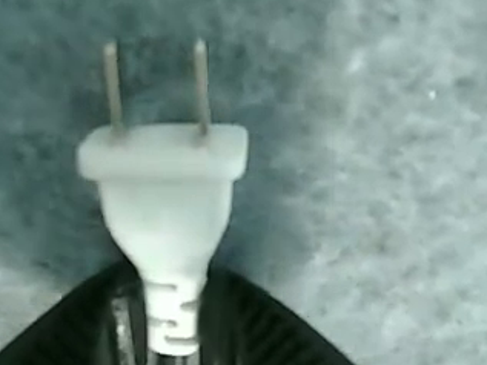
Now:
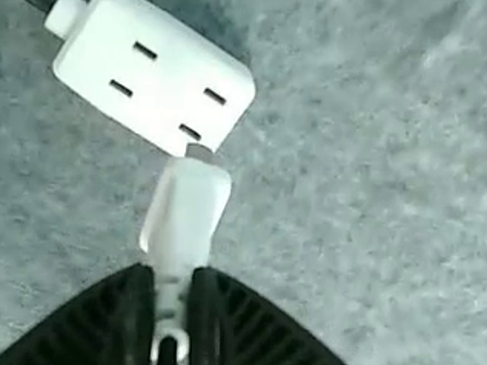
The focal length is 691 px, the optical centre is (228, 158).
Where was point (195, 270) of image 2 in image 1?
moved
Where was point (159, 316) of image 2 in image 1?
moved
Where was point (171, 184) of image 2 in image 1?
moved
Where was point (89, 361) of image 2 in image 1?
on the gripper
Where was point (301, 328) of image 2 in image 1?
on the gripper
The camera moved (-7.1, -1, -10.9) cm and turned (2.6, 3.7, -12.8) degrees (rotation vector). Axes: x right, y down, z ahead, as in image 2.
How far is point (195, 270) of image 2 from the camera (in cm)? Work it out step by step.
Same point in image 1: it moved, so can't triangulate
Depth ≈ 12.6 cm
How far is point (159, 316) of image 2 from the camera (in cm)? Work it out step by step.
Same point in image 1: it moved, so can't triangulate
Depth ≈ 11.9 cm
